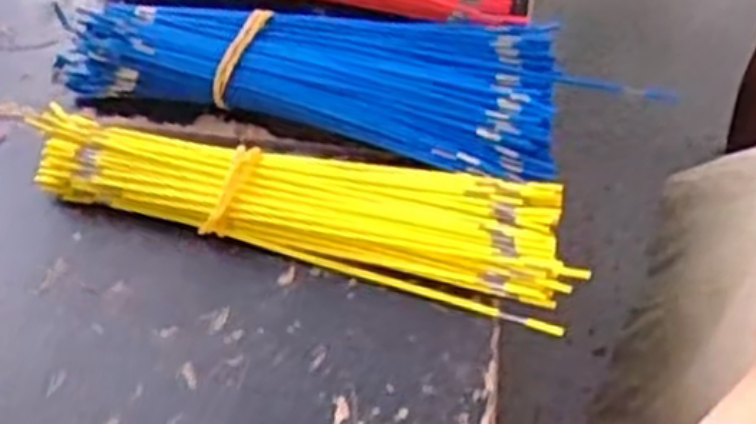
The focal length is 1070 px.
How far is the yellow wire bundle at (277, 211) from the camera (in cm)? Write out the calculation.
Edge pixels: (27, 118), (588, 273)
Real size: about 26.2 cm
Apparent size = sqrt((588 - 27)^2 + (273 - 118)^2) = 582 px
Depth = focal length * real size / apparent size = 1070 * 26.2 / 582 = 48.2 cm
